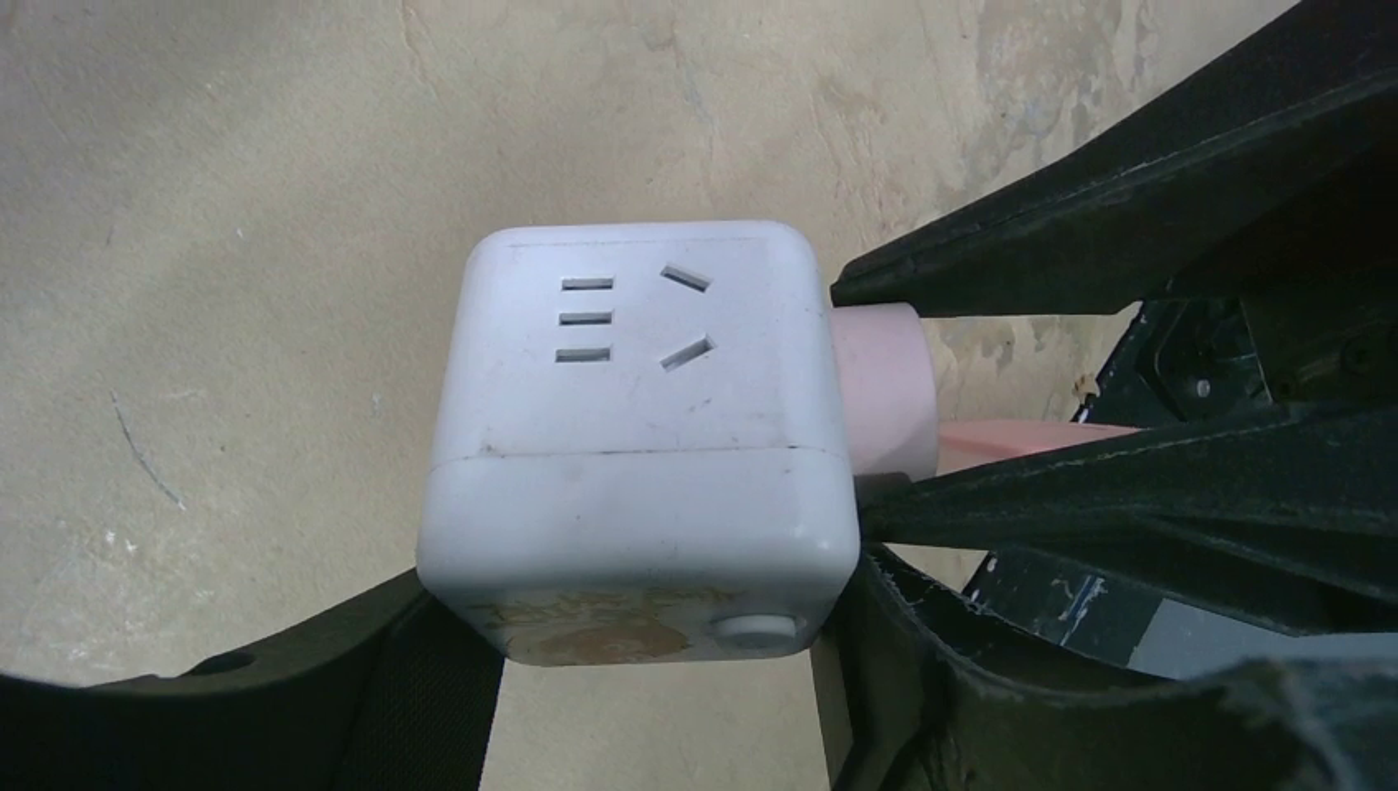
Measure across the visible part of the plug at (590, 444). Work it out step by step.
Real size ≈ 5.2 cm
Edges: (432, 450), (844, 436)
Apparent size = √((844 − 432)² + (450 − 436)²) = 412 px
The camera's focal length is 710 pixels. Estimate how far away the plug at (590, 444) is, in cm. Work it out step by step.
Distance from the camera = focal length × real size ÷ apparent size = 710 × 5.2 ÷ 412 = 9.0 cm
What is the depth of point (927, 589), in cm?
10.3
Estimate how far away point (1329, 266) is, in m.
0.115
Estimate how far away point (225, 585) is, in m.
0.197
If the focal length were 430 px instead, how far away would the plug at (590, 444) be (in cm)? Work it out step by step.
Distance from the camera = focal length × real size ÷ apparent size = 430 × 5.2 ÷ 412 = 5.4 cm
